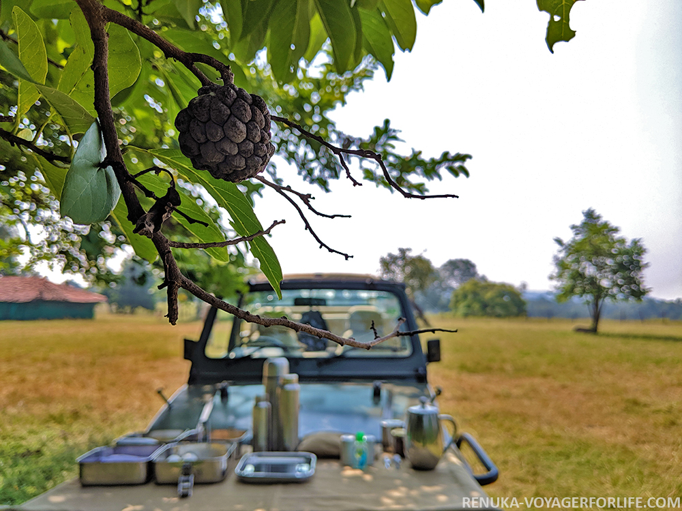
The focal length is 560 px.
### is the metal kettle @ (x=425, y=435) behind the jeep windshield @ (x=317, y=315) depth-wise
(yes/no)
No.

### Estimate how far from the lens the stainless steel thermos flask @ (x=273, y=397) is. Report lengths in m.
2.136

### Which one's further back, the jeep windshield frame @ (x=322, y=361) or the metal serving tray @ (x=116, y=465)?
jeep windshield frame

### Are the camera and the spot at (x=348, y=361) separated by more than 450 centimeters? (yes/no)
No.

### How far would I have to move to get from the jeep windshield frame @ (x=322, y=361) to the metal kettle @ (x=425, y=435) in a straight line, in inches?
35.4

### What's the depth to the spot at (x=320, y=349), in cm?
270.5

